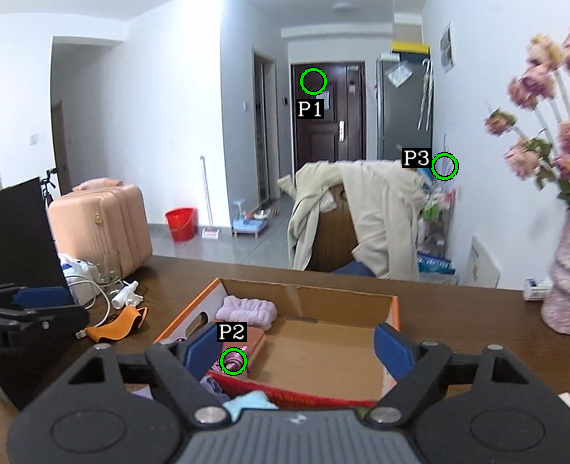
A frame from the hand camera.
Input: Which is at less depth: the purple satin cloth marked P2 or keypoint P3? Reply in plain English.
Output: The purple satin cloth marked P2 is closer.
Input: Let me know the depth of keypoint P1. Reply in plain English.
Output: Depth: 4.28 m.
